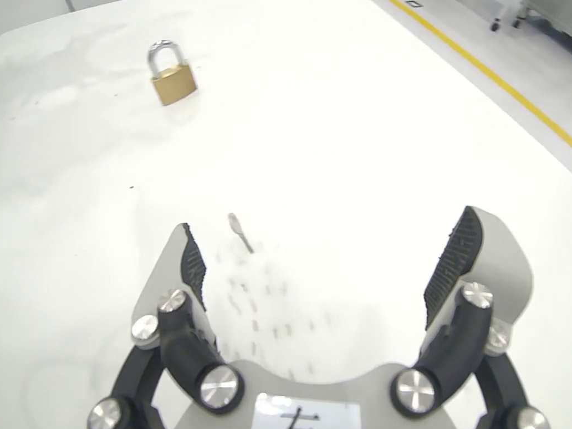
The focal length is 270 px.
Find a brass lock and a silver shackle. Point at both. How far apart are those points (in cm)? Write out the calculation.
Brass lock: at (174, 82), depth ≈ 29.3 cm
Silver shackle: at (152, 60), depth ≈ 29.6 cm
Difference in the image plane ≈ 3.9 cm
Depth difference = 29.6 − 29.3 = 0.3 cm
Distance = √(difference in the image plane² + depth difference²) = √(3.9² + 0.3²) = 3.9 cm
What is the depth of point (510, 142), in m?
0.311
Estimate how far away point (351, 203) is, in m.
0.248
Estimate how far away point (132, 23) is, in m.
0.389
